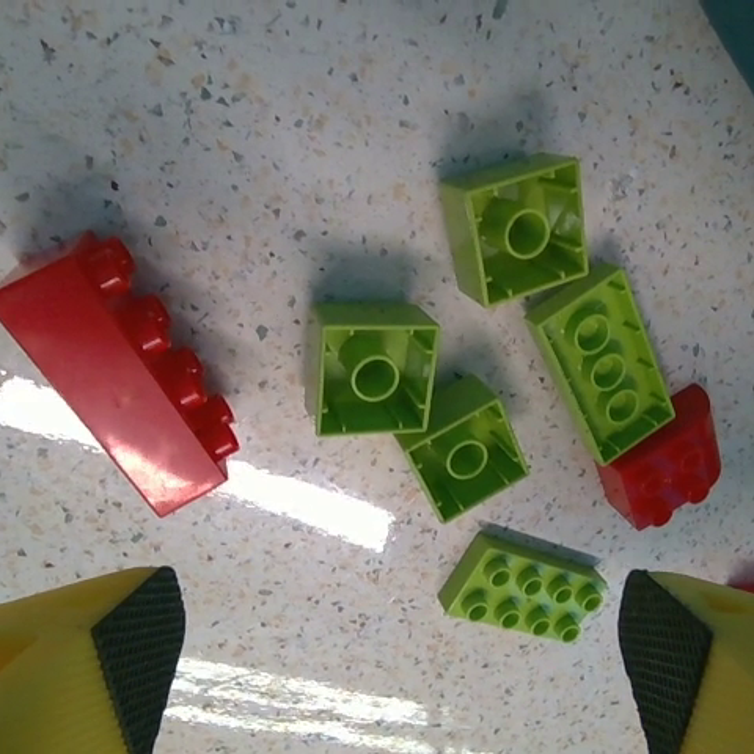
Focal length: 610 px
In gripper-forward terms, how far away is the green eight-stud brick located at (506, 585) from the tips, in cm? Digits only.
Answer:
9.5
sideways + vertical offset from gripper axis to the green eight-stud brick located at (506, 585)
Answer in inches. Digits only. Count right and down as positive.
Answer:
[1.5, 3.7]
